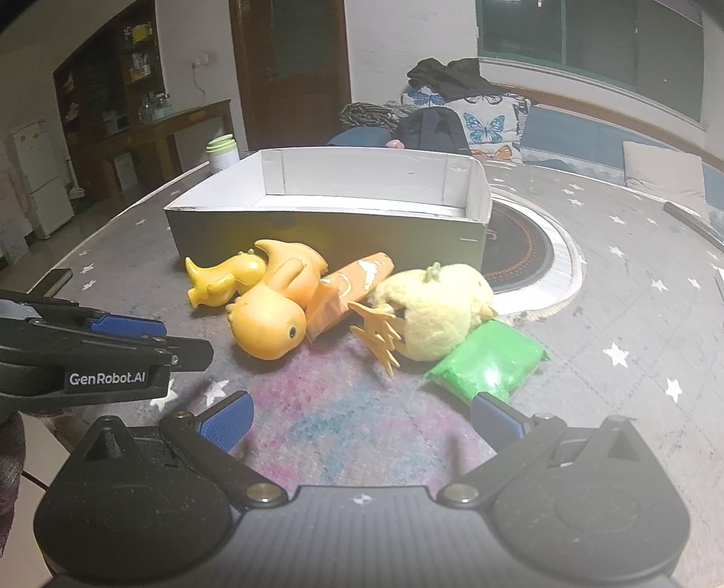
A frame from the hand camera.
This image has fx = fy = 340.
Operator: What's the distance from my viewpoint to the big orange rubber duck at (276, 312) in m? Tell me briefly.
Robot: The camera is 0.199 m from the big orange rubber duck at (276, 312).
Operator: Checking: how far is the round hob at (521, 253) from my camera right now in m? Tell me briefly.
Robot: I'd estimate 0.317 m.
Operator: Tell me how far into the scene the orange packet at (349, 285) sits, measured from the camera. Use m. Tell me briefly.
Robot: Maybe 0.208 m.
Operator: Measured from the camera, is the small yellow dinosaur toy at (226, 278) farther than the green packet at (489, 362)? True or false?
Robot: true
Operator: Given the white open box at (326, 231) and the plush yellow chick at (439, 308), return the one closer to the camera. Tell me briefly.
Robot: The closer one is the plush yellow chick.
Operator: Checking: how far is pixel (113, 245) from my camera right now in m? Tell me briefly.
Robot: I'd estimate 0.407 m.
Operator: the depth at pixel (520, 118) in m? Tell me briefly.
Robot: Close to 1.372 m.
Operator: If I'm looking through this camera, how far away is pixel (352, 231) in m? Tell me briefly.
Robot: Maybe 0.236 m.
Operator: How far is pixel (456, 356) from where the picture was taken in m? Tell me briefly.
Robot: 0.186 m from the camera.
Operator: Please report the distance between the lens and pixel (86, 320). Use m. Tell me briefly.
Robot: About 0.148 m from the camera.
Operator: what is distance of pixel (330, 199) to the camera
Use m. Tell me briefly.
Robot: 0.416 m.
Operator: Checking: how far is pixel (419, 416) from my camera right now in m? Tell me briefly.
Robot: That's 0.184 m.
